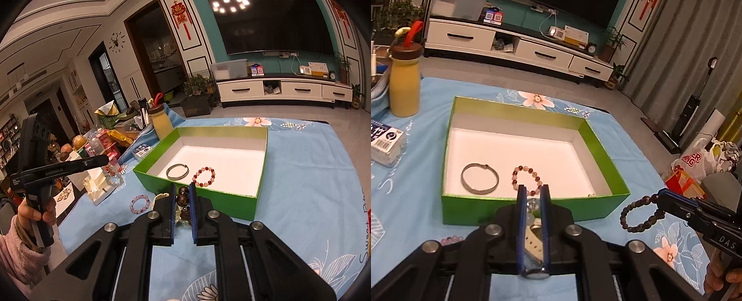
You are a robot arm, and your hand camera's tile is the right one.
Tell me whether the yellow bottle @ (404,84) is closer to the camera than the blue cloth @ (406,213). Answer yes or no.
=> No
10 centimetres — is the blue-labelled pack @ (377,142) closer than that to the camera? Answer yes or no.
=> No
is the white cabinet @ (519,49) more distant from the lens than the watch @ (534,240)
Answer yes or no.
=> Yes
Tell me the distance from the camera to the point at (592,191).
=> 38.8 centimetres
